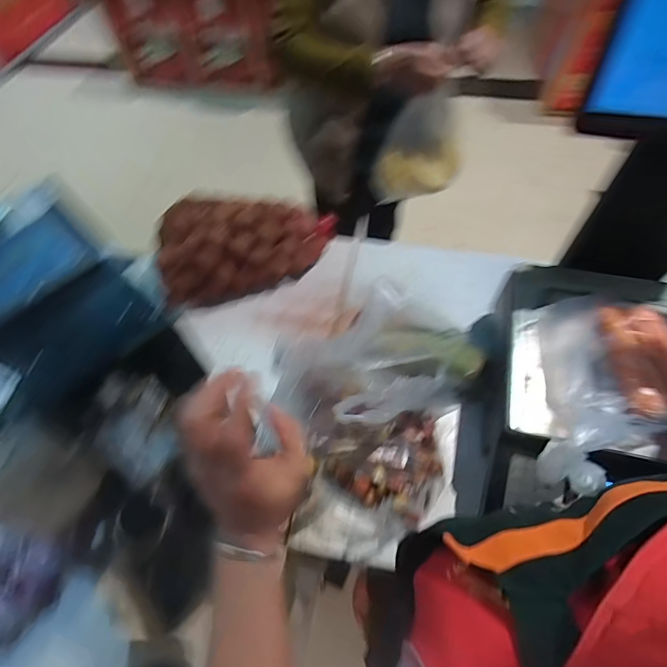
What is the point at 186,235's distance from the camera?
0.756 metres

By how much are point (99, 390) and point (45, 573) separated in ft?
1.412

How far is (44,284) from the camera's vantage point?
15.16 inches

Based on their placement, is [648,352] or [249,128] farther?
[249,128]

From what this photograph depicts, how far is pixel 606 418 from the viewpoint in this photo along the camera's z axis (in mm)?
475

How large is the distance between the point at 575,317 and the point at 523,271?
0.387 ft

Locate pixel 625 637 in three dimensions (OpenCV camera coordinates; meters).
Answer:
(0.117, 0.122, 0.165)

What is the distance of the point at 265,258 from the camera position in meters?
0.789

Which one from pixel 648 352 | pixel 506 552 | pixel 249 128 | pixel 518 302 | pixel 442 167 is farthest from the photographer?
pixel 249 128

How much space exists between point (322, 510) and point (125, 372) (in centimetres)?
39.1

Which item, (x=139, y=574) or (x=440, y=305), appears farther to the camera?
(x=440, y=305)

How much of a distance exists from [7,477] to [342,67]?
86.0 cm

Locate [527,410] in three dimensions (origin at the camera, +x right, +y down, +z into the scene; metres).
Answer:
(0.257, 0.101, 0.546)

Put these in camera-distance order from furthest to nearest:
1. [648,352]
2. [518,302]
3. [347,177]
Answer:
[347,177], [518,302], [648,352]

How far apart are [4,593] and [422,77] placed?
41.10 inches

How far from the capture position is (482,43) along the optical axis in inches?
28.26

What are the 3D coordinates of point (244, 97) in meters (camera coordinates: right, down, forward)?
(-0.551, -1.462, 2.554)

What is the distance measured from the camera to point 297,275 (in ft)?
2.830

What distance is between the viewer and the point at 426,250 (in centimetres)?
84.5

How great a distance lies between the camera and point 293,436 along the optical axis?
0.313m

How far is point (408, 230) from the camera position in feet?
6.991

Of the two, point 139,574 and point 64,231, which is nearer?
point 64,231

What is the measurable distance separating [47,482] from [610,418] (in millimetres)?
566
